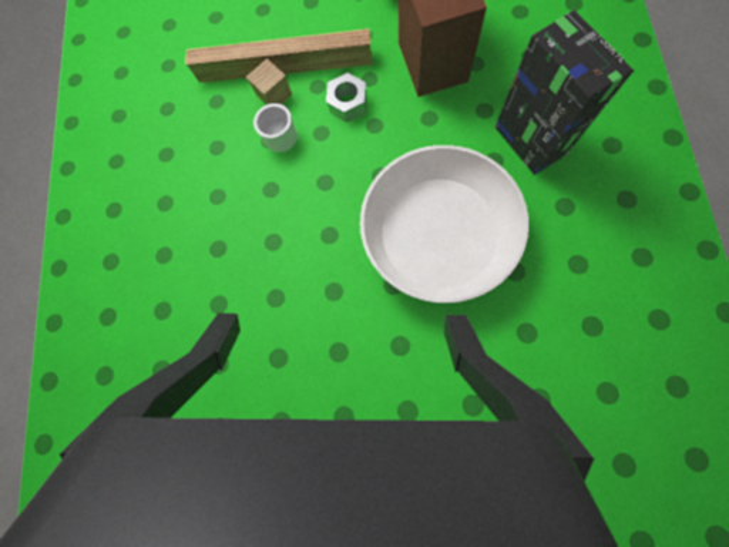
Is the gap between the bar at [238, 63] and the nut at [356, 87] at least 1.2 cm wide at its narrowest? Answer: yes
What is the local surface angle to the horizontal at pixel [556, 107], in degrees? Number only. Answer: 90
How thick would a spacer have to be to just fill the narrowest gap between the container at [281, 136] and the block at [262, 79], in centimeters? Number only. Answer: 1.2
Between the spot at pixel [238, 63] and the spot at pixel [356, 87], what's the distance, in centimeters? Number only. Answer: 11.0
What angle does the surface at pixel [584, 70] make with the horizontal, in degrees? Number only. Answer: 0
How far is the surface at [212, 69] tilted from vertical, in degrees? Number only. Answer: 1
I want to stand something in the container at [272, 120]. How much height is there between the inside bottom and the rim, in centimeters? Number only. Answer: 1.8
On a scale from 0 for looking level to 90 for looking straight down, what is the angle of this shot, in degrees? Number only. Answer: 76
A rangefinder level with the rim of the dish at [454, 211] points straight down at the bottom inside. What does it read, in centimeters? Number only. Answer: 2.7
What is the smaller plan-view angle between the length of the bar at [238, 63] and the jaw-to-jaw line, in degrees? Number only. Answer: 3
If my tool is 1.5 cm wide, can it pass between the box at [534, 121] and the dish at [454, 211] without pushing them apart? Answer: yes
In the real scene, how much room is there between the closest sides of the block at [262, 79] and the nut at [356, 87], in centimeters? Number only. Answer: 3.7
